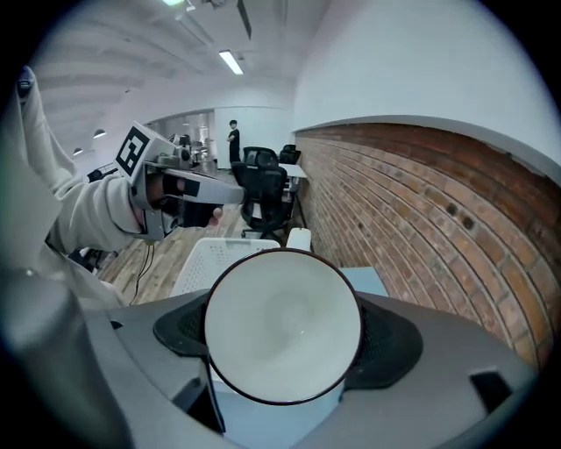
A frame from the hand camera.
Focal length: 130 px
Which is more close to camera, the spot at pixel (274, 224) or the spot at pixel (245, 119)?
The spot at pixel (274, 224)
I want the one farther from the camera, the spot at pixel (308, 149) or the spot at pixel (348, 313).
The spot at pixel (308, 149)
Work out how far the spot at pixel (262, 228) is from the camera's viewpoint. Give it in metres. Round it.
Around 1.4m
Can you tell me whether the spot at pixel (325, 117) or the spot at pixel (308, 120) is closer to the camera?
The spot at pixel (325, 117)
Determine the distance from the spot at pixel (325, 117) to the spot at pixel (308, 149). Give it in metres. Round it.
Around 1.1m
